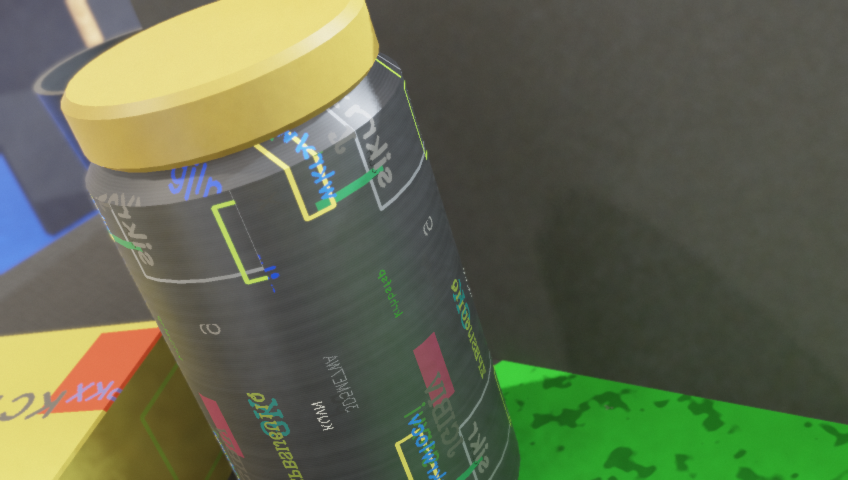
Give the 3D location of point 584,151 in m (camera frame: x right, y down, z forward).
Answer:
(0.042, -0.023, 0.248)

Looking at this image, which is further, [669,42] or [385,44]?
[385,44]

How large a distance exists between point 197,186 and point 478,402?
0.093 m

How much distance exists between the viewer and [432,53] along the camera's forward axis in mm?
257

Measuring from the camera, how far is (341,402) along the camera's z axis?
212 millimetres

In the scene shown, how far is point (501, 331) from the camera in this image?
30.7 cm

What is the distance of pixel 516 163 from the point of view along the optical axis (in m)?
0.263

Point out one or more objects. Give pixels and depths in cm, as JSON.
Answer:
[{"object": "jar", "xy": [293, 243], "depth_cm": 19.2}]

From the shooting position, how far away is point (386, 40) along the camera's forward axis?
26.4 centimetres

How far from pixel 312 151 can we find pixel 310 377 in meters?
0.052

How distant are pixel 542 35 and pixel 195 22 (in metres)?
0.084

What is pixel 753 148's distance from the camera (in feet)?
0.723

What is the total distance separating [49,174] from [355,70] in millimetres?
2257

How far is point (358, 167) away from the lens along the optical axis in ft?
0.638

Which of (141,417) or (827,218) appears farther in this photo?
(141,417)

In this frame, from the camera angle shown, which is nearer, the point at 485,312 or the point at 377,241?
the point at 377,241

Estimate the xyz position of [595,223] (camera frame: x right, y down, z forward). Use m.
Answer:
(0.047, -0.004, 0.260)

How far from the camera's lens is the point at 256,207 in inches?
7.37
